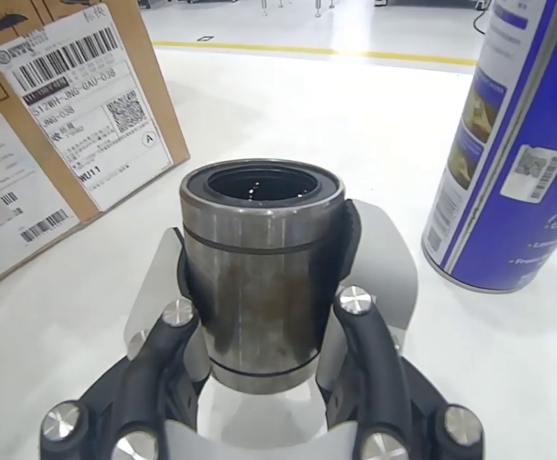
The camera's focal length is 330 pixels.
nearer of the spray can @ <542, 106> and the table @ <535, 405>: the spray can
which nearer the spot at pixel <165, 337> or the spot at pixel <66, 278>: the spot at pixel <165, 337>
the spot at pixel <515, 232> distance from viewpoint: 151 mm
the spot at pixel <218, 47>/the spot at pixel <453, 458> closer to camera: the spot at pixel <453, 458>
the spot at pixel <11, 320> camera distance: 209 mm
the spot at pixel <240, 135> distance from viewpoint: 324 mm
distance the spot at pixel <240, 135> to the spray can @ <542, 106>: 254 mm
